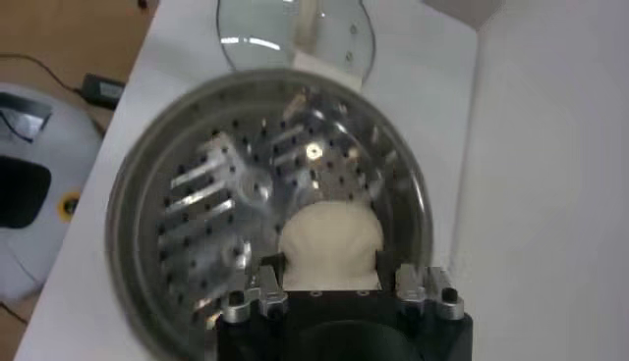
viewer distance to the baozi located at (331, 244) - 9.0in
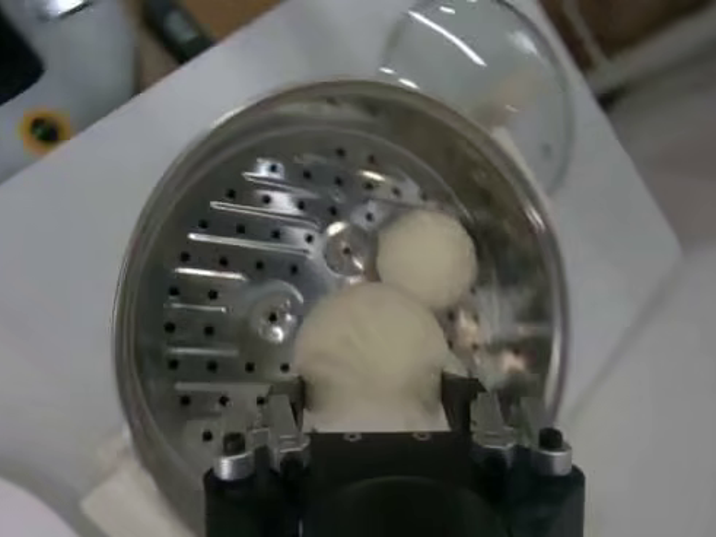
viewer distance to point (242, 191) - 13.1in
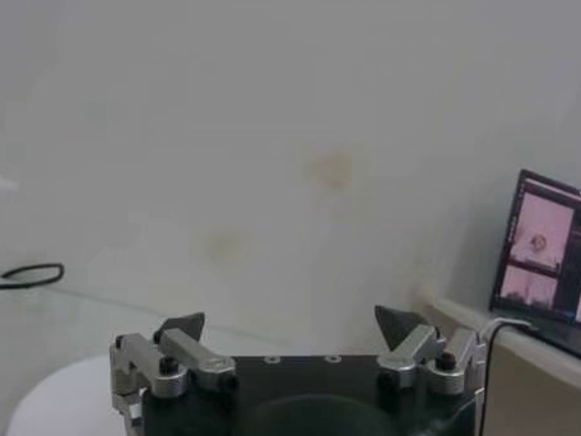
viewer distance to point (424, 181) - 31.2in
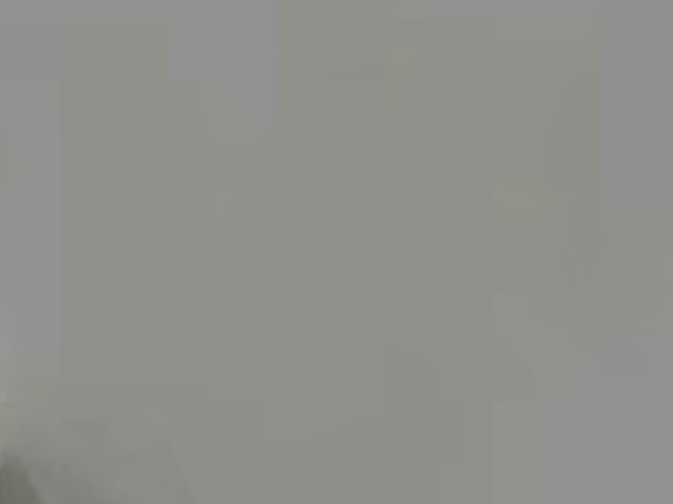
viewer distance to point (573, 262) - 27.4in
